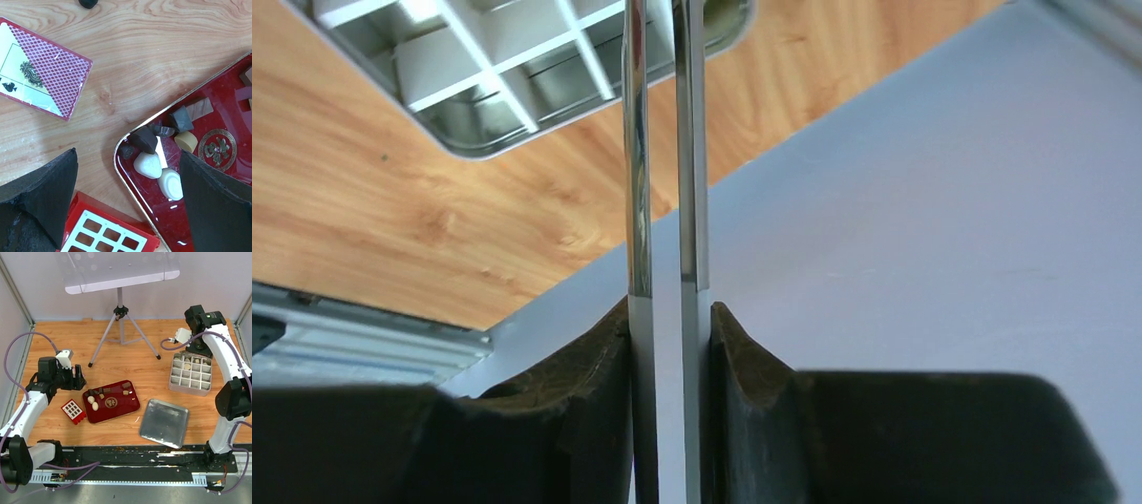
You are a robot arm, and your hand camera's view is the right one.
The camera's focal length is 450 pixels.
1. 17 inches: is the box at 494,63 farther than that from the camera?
No
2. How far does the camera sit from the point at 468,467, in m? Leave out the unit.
0.044
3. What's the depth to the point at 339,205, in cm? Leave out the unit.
30.3
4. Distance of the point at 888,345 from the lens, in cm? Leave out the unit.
39.1
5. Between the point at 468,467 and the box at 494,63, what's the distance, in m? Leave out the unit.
0.212
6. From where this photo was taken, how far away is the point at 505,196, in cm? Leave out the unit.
35.5
